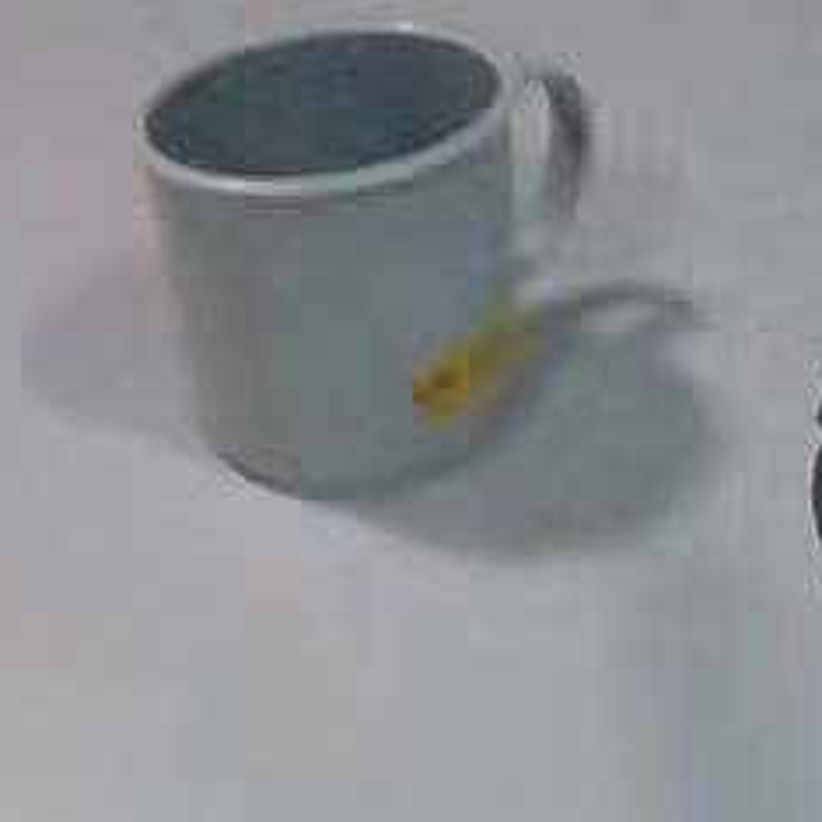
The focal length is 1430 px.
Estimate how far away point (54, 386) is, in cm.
34.7
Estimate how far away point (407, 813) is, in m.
0.232
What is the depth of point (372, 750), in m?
0.244
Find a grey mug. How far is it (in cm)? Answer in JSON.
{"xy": [330, 246], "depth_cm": 26.0}
